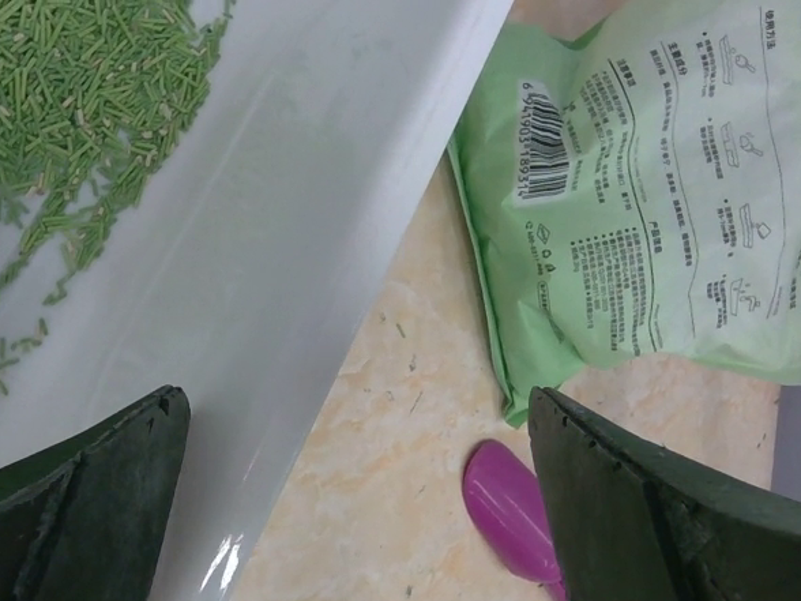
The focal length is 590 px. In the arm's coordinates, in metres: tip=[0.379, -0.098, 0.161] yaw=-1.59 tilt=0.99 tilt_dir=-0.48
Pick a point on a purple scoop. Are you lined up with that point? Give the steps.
Purple scoop: pixel (501, 487)
Where the gripper would land if lowered straight down: (177, 363)
Gap right in the image ≈ 0.214 m
Gap up in the image ≈ -0.091 m
Image right, in the arm's axes = (cos(yaw), sin(yaw)) = (cos(-1.59), sin(-1.59)) = (-0.019, -1.000)
Image up, in the arm's axes = (-sin(yaw), cos(yaw)) = (1.000, -0.019)
Move = gap right × image right + gap up × image up = 0.214 × (-0.019, -1.000) + (-0.091) × (1.000, -0.019) = (-0.095, -0.212) m
Goal = tip + move = (0.379, -0.098) + (-0.095, -0.212) = (0.284, -0.310) m
Length of the move = √((-0.095)² + (-0.212)²) = 0.232 m
Lined up (within 0.02 m)? 0.232 ≥ 0.02, so no
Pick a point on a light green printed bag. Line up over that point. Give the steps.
Light green printed bag: pixel (689, 156)
Where the gripper would land if lowered straight down: (177, 363)
Gap right in the image ≈ 0.255 m
Gap up in the image ≈ 0.113 m
Image right, in the arm's axes = (cos(yaw), sin(yaw)) = (cos(-1.59), sin(-1.59)) = (-0.019, -1.000)
Image up, in the arm's axes = (-sin(yaw), cos(yaw)) = (1.000, -0.019)
Move = gap right × image right + gap up × image up = 0.255 × (-0.019, -1.000) + 0.113 × (1.000, -0.019) = (0.108, -0.257) m
Goal = tip + move = (0.379, -0.098) + (0.108, -0.257) = (0.487, -0.355) m
Length of the move = √(0.108² + (-0.257)²) = 0.279 m
Lined up before the move (within 0.02 m)? 0.279 ≥ 0.02, so no
